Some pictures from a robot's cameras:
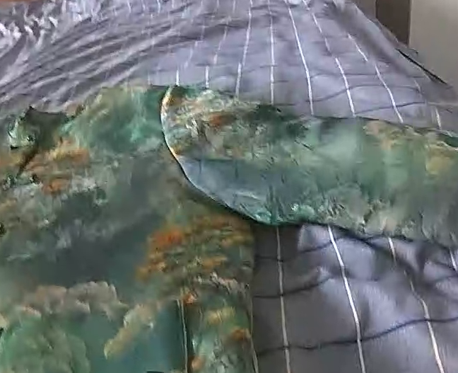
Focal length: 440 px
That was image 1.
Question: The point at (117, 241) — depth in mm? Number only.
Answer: 315

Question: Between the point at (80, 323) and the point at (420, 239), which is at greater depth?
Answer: point at (420, 239)

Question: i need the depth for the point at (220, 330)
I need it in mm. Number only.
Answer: 230

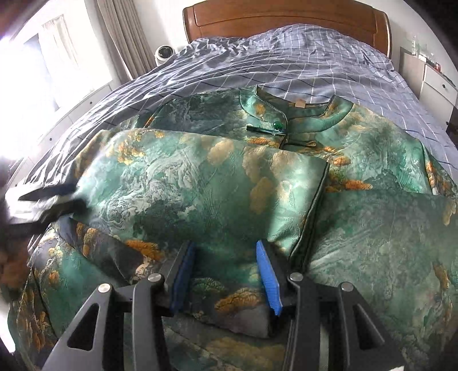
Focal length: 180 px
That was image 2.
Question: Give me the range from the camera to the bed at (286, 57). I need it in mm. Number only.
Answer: 567

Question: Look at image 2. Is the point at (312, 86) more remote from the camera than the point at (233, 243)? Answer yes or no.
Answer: yes

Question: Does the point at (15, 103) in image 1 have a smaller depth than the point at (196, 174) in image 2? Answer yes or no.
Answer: no

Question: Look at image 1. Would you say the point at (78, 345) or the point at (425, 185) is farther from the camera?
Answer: point at (425, 185)

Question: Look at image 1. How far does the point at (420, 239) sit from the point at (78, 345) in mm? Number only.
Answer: 245

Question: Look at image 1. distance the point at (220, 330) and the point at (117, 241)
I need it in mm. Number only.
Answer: 122

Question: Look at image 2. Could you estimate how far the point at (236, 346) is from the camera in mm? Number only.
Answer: 65

